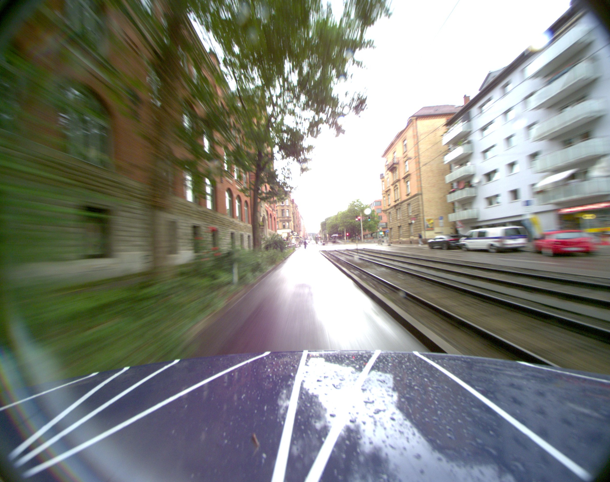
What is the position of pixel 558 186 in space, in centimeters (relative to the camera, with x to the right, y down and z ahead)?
(1887, -424, 1603)

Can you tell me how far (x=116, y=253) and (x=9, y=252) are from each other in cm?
868

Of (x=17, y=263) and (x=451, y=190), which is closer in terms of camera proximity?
(x=17, y=263)

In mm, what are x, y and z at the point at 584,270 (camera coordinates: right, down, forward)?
(14672, 1443, 11276)

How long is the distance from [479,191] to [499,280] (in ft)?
71.9

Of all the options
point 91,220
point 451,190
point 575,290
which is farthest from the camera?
point 451,190

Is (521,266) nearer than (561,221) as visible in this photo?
Yes

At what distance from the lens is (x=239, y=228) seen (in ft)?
74.7

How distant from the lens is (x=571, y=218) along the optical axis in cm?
1676

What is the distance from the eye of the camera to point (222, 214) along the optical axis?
18.7 m

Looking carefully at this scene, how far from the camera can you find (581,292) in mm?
7409

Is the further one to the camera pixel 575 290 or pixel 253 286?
pixel 575 290

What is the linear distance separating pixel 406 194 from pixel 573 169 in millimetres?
21849

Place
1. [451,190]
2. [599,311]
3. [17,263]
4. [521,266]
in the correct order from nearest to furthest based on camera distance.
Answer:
[17,263], [599,311], [521,266], [451,190]

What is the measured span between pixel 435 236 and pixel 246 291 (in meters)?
33.7

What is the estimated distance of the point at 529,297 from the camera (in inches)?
280

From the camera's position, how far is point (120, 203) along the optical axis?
8659 mm

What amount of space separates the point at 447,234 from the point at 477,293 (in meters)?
28.4

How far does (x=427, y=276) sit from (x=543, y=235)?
1569cm

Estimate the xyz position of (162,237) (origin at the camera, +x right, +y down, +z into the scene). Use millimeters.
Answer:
(-3388, -140, 5031)

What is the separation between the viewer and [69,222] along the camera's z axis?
1.92 metres

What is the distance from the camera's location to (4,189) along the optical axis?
1456mm

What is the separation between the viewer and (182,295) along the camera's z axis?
5179 millimetres
